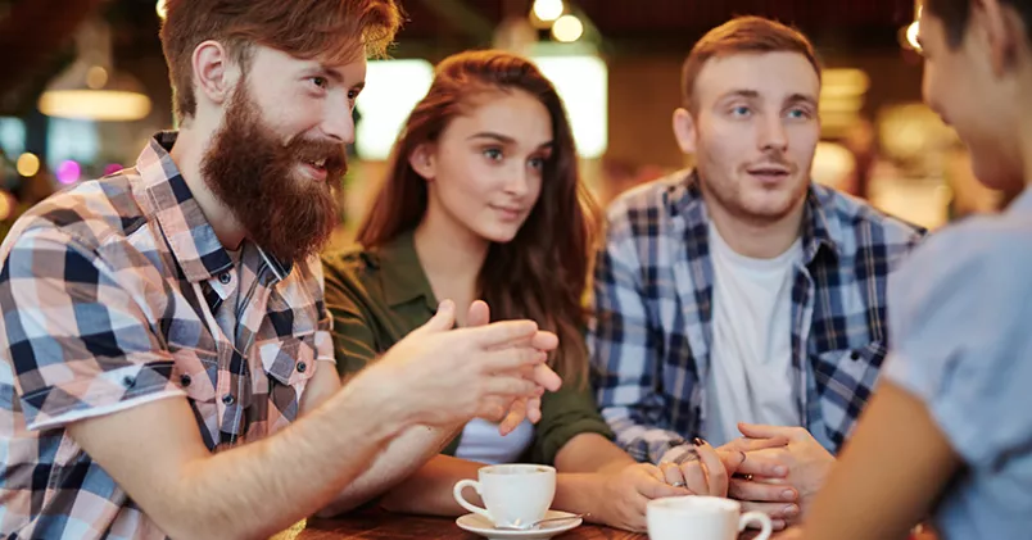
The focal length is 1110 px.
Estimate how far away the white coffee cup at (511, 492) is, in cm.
152.5
